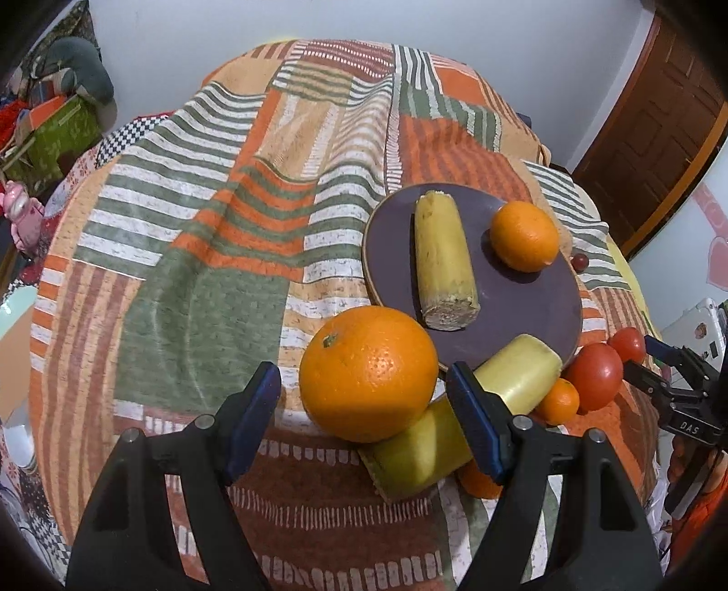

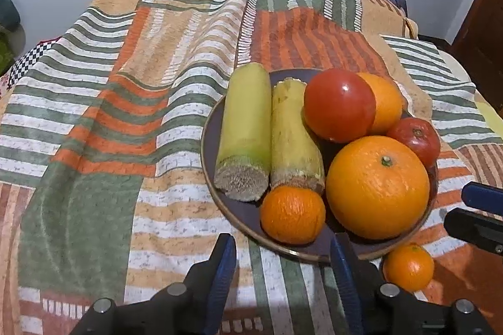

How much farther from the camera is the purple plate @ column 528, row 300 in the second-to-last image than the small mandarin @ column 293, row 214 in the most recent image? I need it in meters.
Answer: 0.066 metres.
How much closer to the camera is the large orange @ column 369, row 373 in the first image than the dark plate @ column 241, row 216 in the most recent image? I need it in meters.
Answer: 0.059 metres.
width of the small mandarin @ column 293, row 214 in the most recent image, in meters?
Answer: About 0.037 metres.
